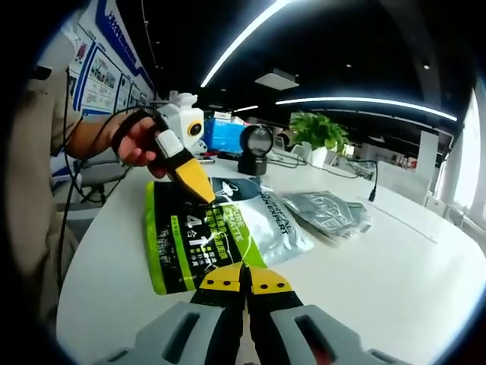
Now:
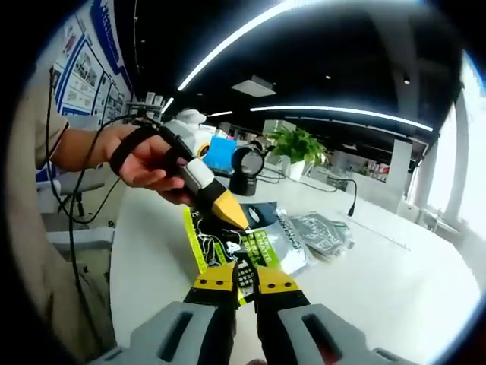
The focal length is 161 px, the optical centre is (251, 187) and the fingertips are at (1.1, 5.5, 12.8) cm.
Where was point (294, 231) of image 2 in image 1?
[281, 208]
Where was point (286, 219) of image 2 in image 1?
[272, 195]
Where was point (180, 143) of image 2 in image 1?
[161, 119]
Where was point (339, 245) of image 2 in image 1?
[351, 226]
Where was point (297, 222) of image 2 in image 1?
[302, 199]
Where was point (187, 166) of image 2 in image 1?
[158, 137]
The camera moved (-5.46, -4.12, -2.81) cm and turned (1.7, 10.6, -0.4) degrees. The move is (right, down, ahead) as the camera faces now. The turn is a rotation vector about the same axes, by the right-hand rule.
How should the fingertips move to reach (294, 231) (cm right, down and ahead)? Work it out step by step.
Match in image 1: (281, 208)
Lens distortion: small
Without the rotation = (281, 208) rotated by (-1.7, -10.6, 0.4) degrees = (251, 213)
Shift in x = 251 − 294 = -43 px
Pixels from centre = 251 − 251 = 0 px
Depth = (focal length × move right − pixels from centre × move ahead) / shift = (161 × (-5.46) − 0 × (-2.81)) / (-43) = (-879.06 − 0) / (-43) = -879.06 / (-43) = 20.4 cm
Right of the camera ≈ 5.6 cm
Down from the camera ≈ 5.8 cm
Offset = (right, down, depth) − fingertips = (5.6, 5.8, 20.4) − (1.1, 5.5, 12.8) = (4.5, 0.3, 7.6) cm
Would closing now pinch that exact spot? no
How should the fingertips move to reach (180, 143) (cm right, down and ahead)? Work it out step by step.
Match in image 1: (161, 119)
Lens distortion: too large to triangulate
Estimated depth ≈ 17.7 cm
Right of the camera ≈ -8.7 cm
Down from the camera ≈ -5.4 cm
Offset = (right, down, depth) − fingertips = (-8.7, -5.4, 17.7) − (1.1, 5.5, 12.8) = (-9.8, -10.9, 4.9) cm
Would closing now pinch that exact spot? no
